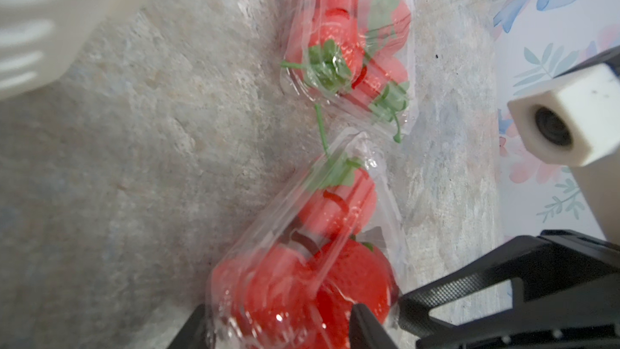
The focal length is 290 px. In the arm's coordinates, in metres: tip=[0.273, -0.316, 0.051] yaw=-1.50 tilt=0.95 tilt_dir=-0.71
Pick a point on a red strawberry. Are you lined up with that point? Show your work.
Red strawberry: at (273, 309)
Where the gripper would land if lowered straight down: (275, 311)
Error right in the image ~ 0.000 m
Error up in the image ~ 0.001 m
Image right, in the arm's axes = (cos(yaw), sin(yaw)) = (cos(-1.50), sin(-1.50)) = (0.071, -0.997)
Image up, in the arm's axes = (-sin(yaw), cos(yaw)) = (0.997, 0.071)
Move = error right * image right + error up * image up = 0.000 * (0.071, -0.997) + 0.001 * (0.997, 0.071) = (0.001, 0.000) m
Goal = tip + move = (0.273, -0.316) + (0.001, 0.000) = (0.274, -0.316) m
Length of the move = sqrt(0.001**2 + 0.000**2) = 0.001 m
Lined up (within 0.02 m)? 0.001 < 0.02, so yes
